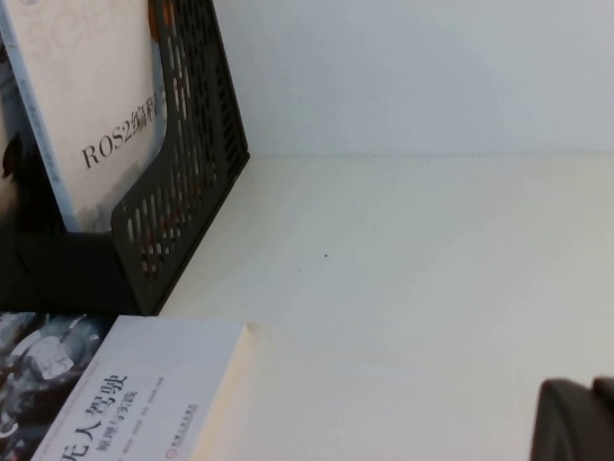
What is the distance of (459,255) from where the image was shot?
1.791 feet

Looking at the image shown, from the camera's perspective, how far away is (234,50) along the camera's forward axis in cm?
66.9

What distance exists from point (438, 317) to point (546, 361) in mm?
81

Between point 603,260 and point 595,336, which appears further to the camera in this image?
point 603,260

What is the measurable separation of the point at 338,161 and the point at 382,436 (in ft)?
1.142

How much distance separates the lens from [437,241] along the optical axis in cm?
56.4

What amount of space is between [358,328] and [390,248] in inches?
3.86

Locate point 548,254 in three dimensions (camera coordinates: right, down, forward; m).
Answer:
(0.189, 0.019, 0.532)

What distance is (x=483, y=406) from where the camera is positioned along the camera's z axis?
42.1 cm

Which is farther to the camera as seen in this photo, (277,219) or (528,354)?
(277,219)

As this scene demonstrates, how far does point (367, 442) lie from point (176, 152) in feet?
0.991

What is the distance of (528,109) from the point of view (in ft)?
2.068

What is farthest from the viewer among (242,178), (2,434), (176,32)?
(242,178)

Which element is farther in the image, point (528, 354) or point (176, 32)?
point (176, 32)

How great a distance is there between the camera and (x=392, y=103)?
660 millimetres

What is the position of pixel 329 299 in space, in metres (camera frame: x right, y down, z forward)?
(0.018, 0.054, 0.523)

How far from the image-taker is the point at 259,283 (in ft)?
1.807

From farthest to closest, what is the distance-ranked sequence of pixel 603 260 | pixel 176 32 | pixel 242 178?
pixel 242 178
pixel 176 32
pixel 603 260

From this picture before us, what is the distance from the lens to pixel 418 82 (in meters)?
0.642

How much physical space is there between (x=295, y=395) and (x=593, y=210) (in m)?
0.303

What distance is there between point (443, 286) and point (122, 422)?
0.251m

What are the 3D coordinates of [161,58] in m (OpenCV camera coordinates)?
(-0.123, -0.146, 0.579)

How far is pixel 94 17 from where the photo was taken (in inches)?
19.97
